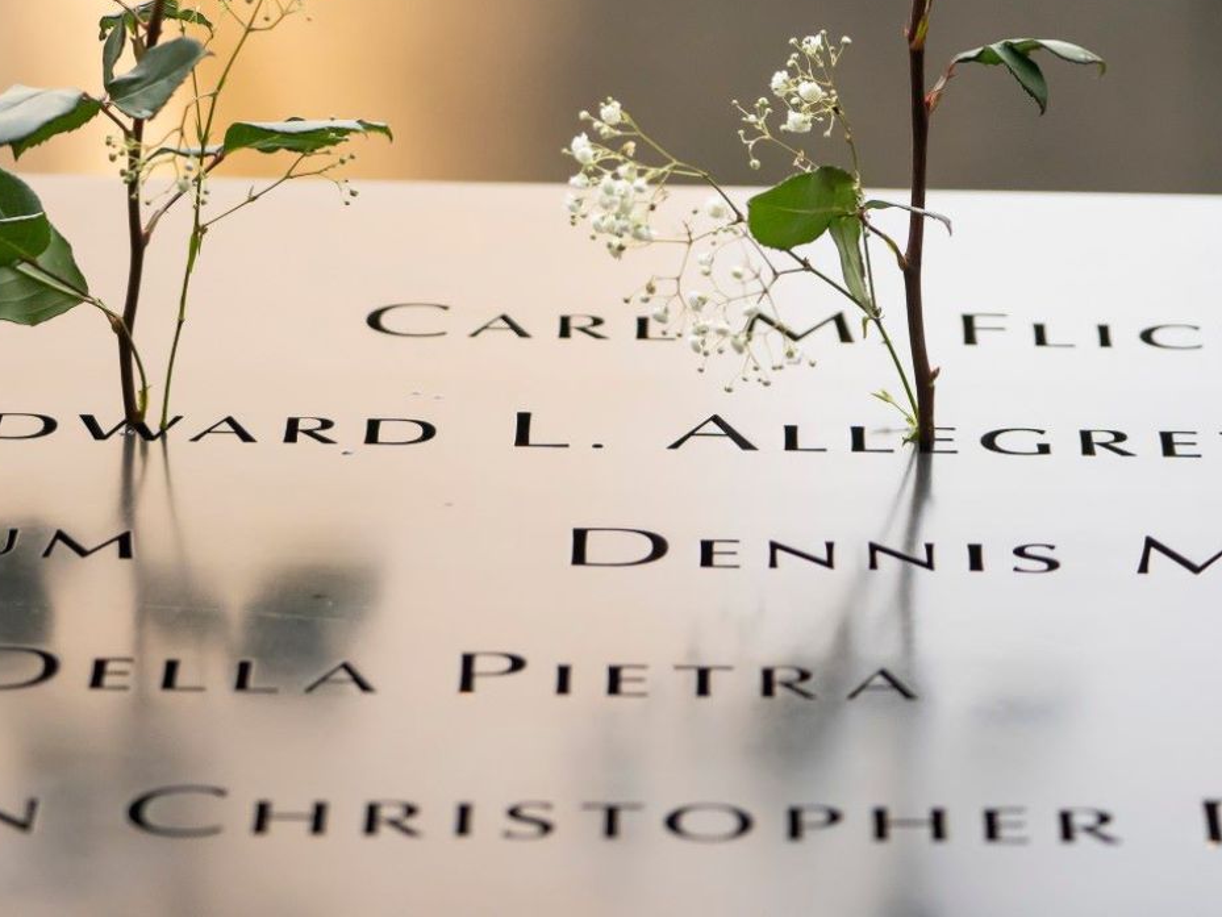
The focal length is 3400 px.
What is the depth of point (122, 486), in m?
0.942
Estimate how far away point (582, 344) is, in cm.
104.2
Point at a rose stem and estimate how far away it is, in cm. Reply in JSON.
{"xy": [132, 192], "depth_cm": 92.4}
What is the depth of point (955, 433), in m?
0.978
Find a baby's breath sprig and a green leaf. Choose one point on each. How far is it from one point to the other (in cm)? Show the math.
Baby's breath sprig: at (726, 228), depth ≈ 91.3 cm
Green leaf: at (297, 134), depth ≈ 90.5 cm
Difference in the image plane ≈ 11.7 cm
Depth difference = 91.3 − 90.5 = 0.8 cm
Total distance = √(difference in the image plane² + depth difference²) = √(11.7² + 0.8²) = 11.7 cm
